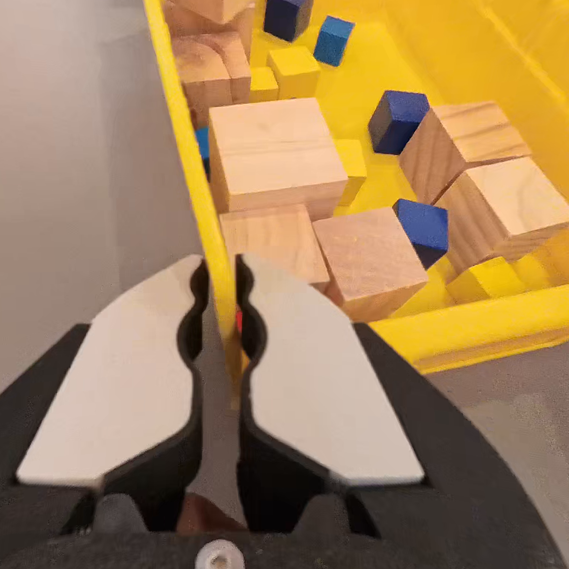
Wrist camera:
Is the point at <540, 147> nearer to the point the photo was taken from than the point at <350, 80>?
Yes.
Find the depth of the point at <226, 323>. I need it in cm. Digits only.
11.5
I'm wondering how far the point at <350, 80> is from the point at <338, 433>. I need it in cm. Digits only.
27.4
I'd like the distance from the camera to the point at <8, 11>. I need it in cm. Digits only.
26.3
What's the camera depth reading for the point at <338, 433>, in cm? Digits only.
7.1
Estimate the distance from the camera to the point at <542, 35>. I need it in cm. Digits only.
23.3
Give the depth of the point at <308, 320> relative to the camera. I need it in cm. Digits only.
9.8
